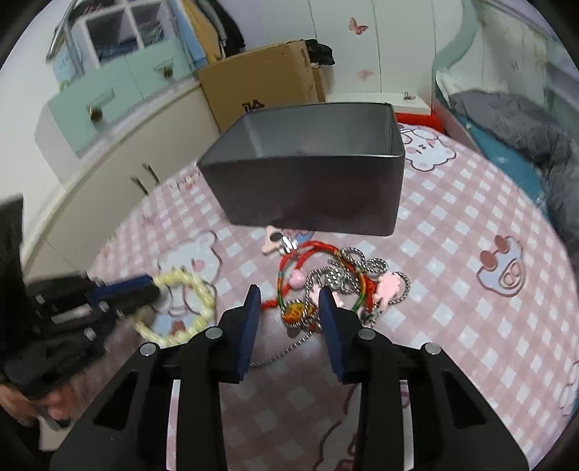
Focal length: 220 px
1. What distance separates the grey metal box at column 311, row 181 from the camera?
Roughly 5.4 inches from the viewpoint.
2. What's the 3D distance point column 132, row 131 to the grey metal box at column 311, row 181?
About 29.6 inches.
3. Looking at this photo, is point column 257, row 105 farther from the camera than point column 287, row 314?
Yes
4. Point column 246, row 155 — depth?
Somewhere near 8.4 inches.
